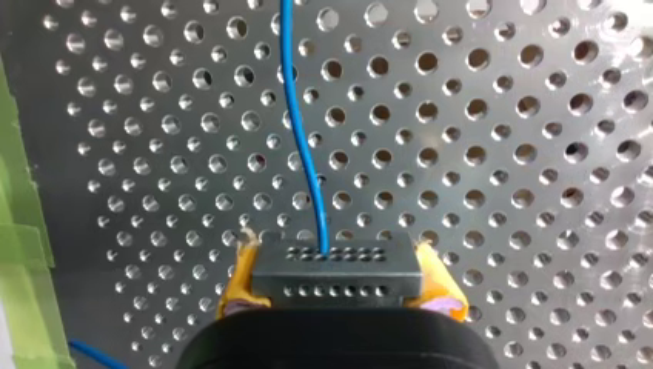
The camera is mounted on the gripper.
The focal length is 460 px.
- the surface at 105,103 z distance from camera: 22.6 cm
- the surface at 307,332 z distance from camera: 7.9 cm
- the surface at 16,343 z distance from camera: 29.3 cm
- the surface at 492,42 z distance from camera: 18.6 cm
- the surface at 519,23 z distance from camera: 18.2 cm
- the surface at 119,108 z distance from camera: 22.4 cm
